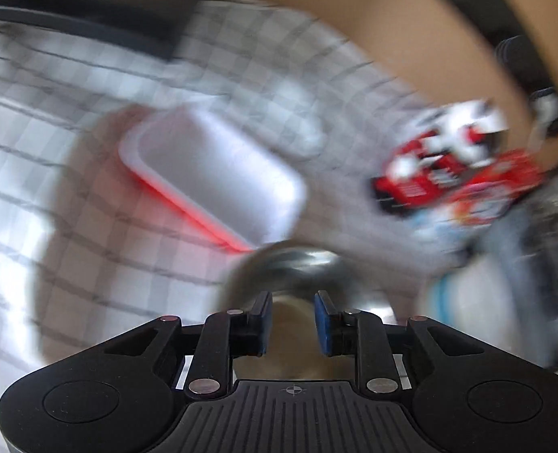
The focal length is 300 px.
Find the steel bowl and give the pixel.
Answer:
(291, 270)

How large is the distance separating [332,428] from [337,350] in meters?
0.058

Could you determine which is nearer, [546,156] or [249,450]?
[249,450]

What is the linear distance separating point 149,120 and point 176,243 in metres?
0.133

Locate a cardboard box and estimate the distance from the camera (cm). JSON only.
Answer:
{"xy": [372, 20], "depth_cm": 30.9}

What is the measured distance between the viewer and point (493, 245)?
51.4 cm

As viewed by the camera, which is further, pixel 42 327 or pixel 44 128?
pixel 44 128

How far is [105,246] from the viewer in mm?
219

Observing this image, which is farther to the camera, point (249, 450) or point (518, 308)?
point (518, 308)

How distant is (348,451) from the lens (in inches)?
1.60

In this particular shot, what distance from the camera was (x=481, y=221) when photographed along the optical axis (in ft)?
1.462

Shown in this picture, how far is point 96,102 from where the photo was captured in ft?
0.773

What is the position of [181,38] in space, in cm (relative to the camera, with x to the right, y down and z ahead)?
(-9.1, -17.1, 22.7)

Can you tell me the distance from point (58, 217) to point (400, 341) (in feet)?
0.740

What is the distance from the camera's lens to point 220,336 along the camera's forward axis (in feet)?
0.275

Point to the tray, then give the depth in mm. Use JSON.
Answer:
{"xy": [210, 177], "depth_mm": 317}

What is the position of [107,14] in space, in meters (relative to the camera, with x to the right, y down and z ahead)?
(-0.161, -0.195, 0.193)

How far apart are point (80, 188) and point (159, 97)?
0.161 metres

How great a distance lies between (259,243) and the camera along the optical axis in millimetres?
311

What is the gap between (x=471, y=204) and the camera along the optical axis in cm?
40.5
